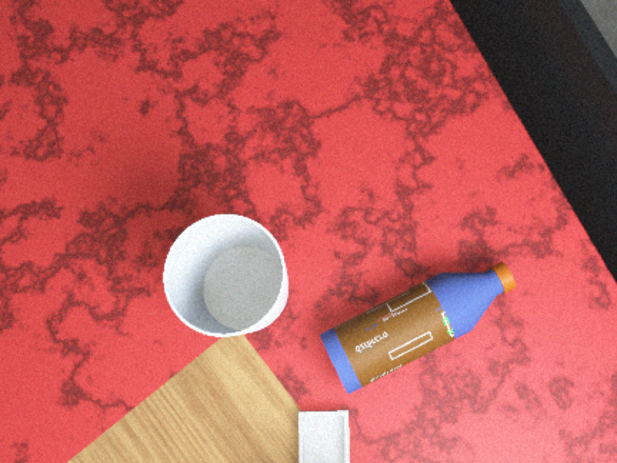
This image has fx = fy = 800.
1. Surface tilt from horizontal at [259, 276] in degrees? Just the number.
0
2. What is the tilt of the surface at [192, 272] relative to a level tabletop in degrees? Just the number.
87
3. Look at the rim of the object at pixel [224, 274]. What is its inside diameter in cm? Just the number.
10.2
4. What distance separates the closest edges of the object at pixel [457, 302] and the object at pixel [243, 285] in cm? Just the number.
4.5
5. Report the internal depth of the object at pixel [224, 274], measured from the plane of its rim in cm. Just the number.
14.2
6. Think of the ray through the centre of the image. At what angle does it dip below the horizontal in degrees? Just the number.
81
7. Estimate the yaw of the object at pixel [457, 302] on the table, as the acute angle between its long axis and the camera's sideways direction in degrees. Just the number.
26
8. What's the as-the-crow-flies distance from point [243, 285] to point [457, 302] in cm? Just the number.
22.4
